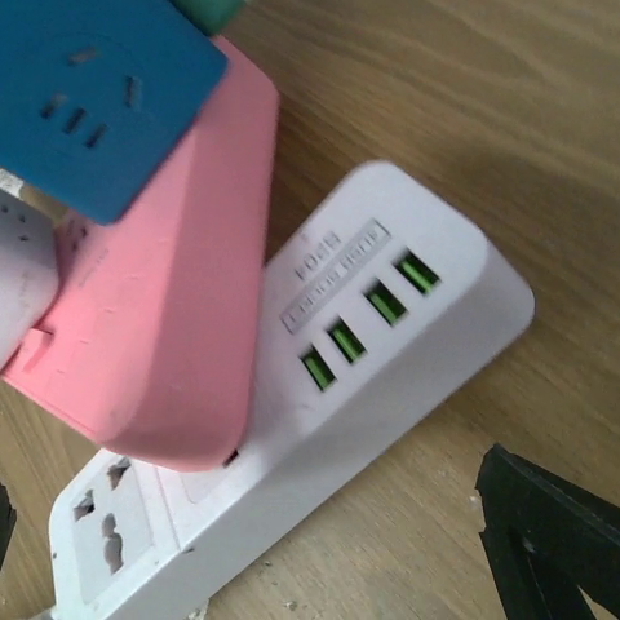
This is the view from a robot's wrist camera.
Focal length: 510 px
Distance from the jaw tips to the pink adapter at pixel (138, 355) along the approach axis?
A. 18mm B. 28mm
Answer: B
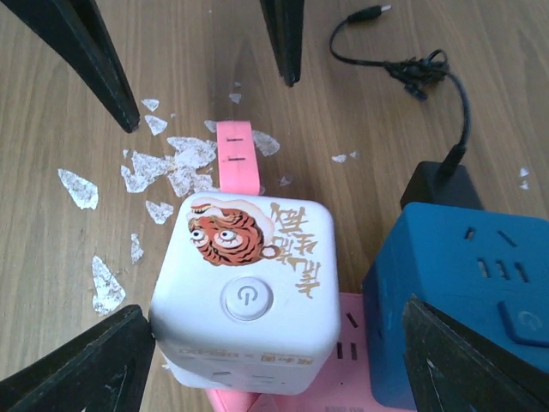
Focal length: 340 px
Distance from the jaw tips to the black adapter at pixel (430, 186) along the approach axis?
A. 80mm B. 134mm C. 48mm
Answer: A
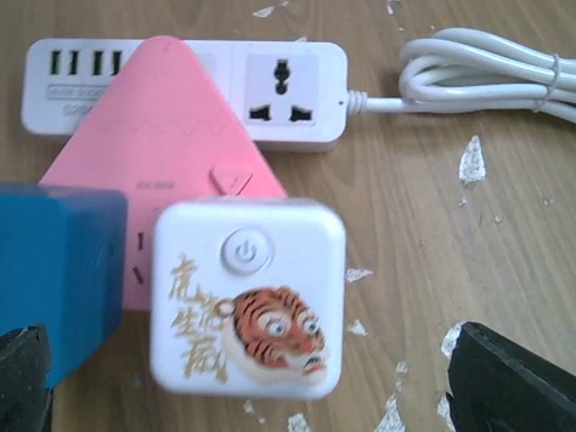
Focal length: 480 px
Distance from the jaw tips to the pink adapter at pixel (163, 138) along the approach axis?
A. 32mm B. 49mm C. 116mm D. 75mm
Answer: C
